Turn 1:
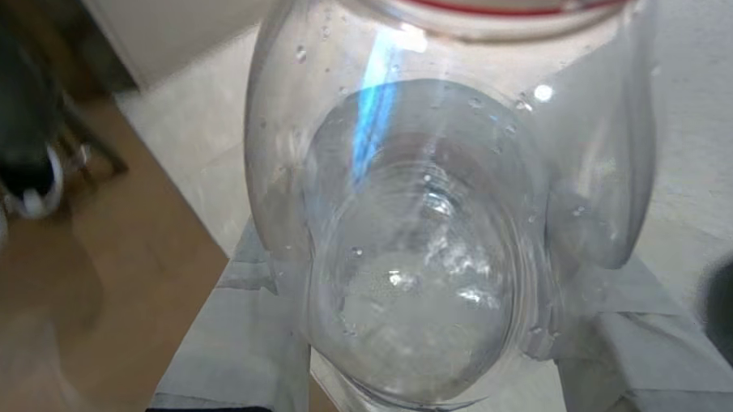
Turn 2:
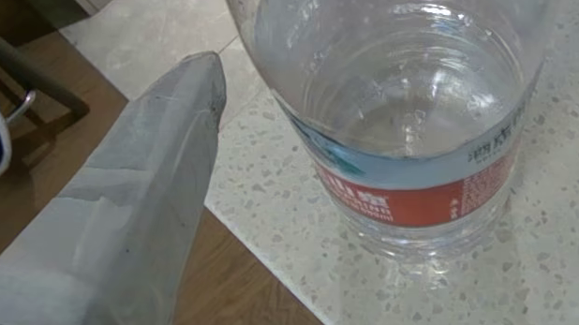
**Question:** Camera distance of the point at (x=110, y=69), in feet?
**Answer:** 4

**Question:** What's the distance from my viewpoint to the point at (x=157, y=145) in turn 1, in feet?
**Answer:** 4

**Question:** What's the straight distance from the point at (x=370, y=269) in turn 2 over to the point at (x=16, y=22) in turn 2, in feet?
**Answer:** 5

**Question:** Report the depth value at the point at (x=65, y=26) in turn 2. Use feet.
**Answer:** 5

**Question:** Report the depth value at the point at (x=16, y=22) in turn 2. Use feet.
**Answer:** 5

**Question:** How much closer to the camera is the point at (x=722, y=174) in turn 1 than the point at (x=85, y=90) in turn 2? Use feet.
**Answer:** 3

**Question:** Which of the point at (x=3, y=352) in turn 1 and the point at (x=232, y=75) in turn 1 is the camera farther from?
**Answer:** point at (x=232, y=75) in turn 1

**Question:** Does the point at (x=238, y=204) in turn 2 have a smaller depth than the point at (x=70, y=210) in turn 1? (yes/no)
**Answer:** yes

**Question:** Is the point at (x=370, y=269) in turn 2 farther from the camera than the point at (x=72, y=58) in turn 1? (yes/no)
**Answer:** no

